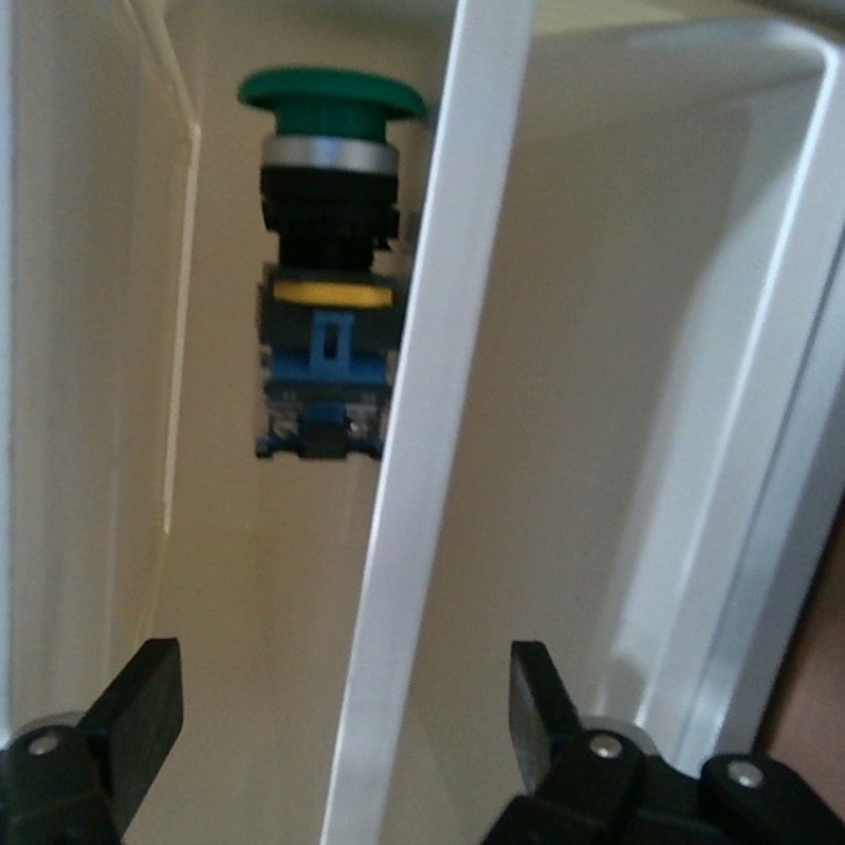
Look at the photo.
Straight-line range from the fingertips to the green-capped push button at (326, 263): 10.0 cm.
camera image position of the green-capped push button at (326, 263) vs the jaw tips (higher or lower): Higher.
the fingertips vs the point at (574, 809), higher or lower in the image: Higher.
